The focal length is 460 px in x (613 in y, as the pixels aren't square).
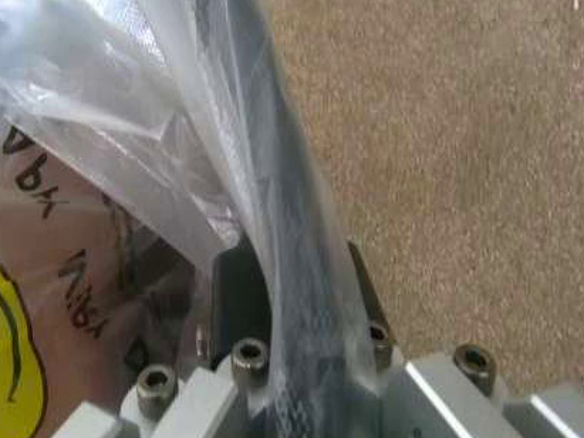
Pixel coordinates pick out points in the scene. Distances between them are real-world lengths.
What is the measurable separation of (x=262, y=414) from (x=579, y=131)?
1.070 ft

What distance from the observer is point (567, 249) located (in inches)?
13.13

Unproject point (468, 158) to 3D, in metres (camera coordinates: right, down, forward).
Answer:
(0.128, -0.033, 0.362)

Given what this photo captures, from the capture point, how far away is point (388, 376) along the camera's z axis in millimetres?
96

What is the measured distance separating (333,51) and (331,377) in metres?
0.342

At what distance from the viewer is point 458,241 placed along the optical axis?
35.8cm

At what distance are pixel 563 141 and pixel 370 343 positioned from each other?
0.984 feet

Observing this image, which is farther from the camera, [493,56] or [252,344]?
[493,56]

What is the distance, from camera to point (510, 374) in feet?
1.098

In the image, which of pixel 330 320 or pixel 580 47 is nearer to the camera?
pixel 330 320

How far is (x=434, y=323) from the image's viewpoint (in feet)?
1.169

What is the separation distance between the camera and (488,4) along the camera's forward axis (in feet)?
1.211

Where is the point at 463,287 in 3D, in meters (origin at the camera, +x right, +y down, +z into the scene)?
(0.122, 0.038, 0.353)

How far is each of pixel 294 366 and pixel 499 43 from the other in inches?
13.04

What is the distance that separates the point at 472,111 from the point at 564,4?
78 millimetres

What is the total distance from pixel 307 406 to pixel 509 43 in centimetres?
33.4

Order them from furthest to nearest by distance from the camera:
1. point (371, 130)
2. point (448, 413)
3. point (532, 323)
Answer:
point (371, 130)
point (532, 323)
point (448, 413)

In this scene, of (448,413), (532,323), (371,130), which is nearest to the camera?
(448,413)

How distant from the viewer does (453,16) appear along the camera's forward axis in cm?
37.7

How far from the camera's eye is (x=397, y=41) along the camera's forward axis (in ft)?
1.279

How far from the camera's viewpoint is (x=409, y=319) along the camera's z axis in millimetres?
363

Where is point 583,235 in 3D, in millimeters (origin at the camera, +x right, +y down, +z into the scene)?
(189, 8, 332)

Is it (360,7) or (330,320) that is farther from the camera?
(360,7)
